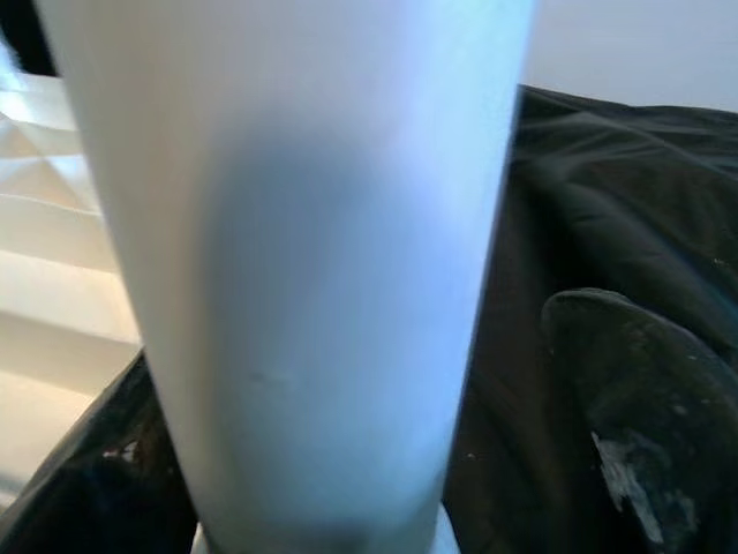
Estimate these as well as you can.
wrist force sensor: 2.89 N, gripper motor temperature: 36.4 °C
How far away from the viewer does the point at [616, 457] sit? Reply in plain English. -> About 0.068 metres.
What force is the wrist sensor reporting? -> The wrist force sensor reads 2.89 N.
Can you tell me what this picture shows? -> A smooth white tapered column fills the middle of a close-up view, with dark wrinkled material and a scuffed dark rounded piece to its right and a pale ridged surface to its left.
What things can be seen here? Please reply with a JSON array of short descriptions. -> ["white tapered column", "dark wrinkled material", "scuffed dark rounded piece", "pale ridged surface", "plain pale background"]
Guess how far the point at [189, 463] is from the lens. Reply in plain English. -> Around 0.062 metres.
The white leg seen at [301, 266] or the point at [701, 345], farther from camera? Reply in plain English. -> My answer is the point at [701, 345].
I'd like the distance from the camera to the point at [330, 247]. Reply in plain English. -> 0.043 metres or so.
